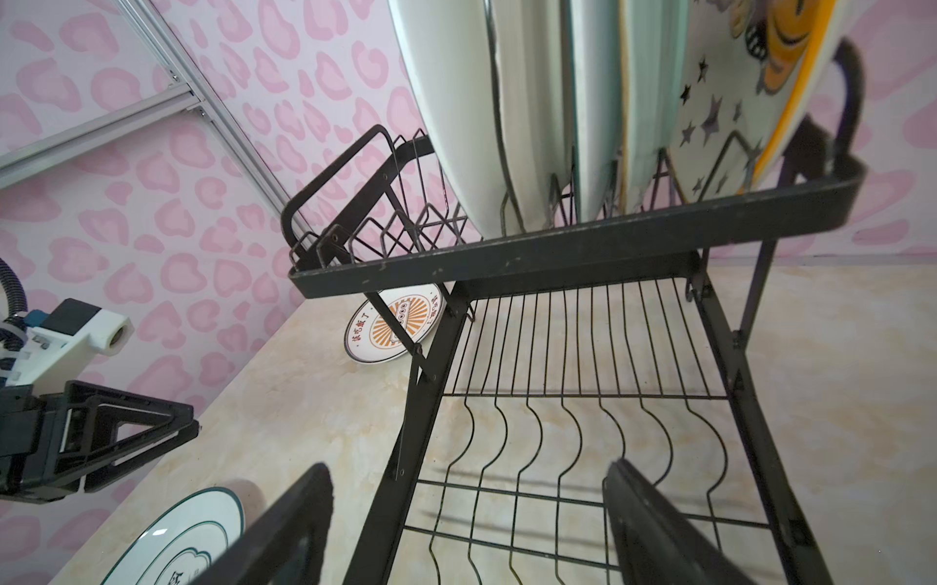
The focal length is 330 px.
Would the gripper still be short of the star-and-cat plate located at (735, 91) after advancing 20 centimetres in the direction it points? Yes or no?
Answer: no
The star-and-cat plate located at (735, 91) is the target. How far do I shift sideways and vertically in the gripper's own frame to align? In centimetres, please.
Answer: The sideways and vertical offset from the gripper's axis to the star-and-cat plate located at (735, 91) is 13.5 centimetres right and 9.9 centimetres up.
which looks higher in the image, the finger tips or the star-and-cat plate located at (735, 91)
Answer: The star-and-cat plate located at (735, 91) is higher in the image.
